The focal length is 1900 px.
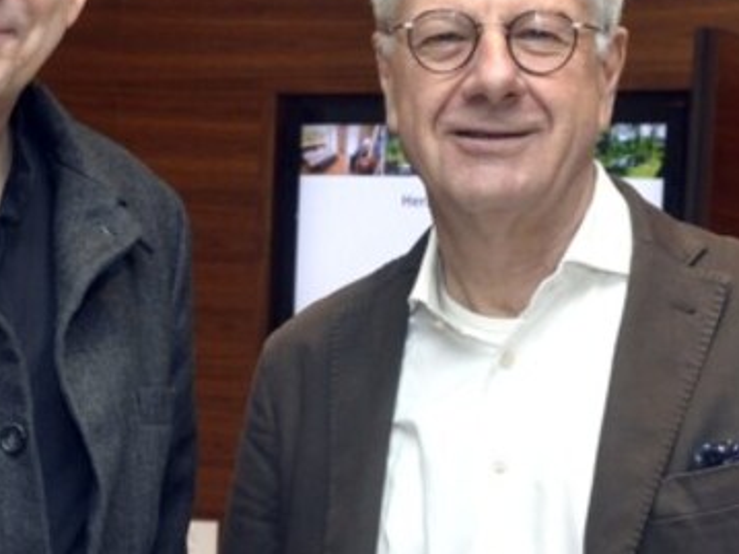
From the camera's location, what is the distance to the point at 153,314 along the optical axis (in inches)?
77.8

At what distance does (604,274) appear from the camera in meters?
1.96

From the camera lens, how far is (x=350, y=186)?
17.3 ft

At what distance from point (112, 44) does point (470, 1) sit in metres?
3.87

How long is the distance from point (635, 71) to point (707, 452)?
3.12m

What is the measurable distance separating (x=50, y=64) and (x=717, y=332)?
4109 millimetres

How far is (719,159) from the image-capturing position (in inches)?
158

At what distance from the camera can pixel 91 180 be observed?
6.28 feet

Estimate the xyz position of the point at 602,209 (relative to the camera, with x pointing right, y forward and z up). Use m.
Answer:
(0.24, 1.99, 0.07)

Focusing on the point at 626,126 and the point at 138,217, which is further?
the point at 626,126

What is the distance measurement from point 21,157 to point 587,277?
59cm

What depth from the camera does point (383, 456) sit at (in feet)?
6.45

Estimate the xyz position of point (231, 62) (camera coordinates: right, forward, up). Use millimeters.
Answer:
(-393, 5419, 612)

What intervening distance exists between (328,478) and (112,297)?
312 mm

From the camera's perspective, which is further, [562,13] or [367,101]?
[367,101]

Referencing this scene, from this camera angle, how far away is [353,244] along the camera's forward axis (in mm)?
5270

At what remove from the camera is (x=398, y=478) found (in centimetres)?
198

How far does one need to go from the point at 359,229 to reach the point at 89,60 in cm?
102

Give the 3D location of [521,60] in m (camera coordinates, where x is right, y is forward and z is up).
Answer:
(0.15, 1.85, 0.21)

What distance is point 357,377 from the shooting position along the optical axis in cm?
204
